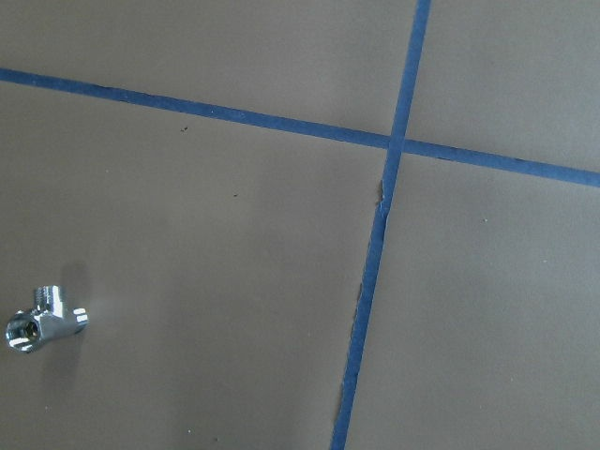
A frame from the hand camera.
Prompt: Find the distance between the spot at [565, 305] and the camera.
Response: Around 12.1 inches

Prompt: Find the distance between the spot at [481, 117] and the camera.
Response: Around 12.6 inches

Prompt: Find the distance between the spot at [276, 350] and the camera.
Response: Around 12.5 inches

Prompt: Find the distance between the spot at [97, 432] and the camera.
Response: Around 12.7 inches

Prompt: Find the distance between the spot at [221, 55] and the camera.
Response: Around 13.2 inches

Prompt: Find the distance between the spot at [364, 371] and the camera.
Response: Around 12.3 inches

